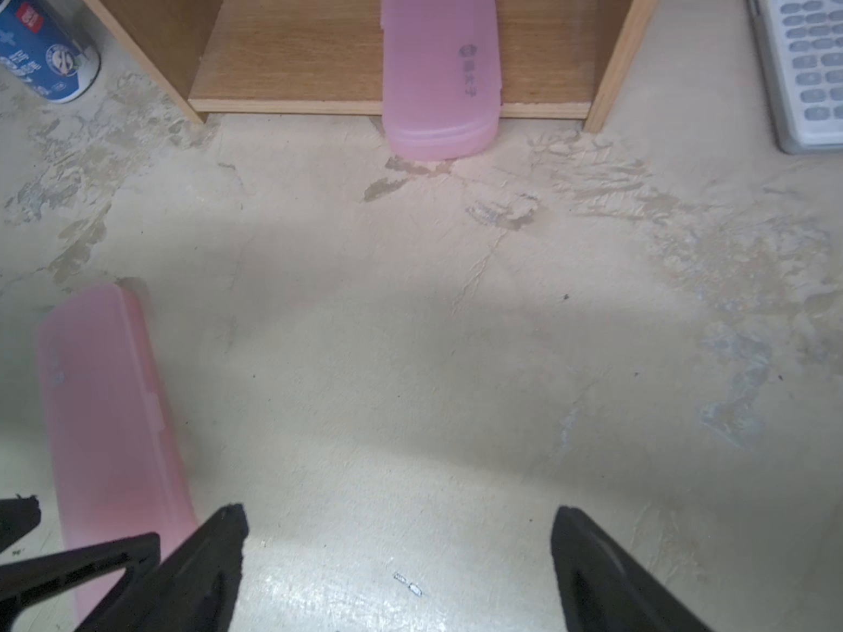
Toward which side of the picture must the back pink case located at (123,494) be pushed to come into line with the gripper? right
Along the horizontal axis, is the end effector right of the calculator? no
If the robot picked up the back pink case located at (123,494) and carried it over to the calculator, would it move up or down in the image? up
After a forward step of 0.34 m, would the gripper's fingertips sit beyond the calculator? yes
